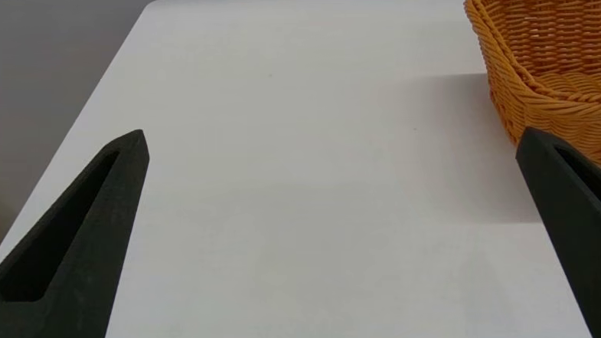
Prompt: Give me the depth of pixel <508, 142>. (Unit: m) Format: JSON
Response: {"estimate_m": 0.433}

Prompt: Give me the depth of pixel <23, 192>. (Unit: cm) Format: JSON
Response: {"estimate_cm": 106.2}

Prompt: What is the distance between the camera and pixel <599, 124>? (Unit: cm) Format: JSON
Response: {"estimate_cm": 34.2}

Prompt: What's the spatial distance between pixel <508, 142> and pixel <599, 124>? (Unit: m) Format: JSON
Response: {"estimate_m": 0.095}

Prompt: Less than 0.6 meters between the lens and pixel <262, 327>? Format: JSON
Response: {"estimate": true}

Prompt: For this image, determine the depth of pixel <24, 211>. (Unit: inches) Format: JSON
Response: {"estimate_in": 15.8}

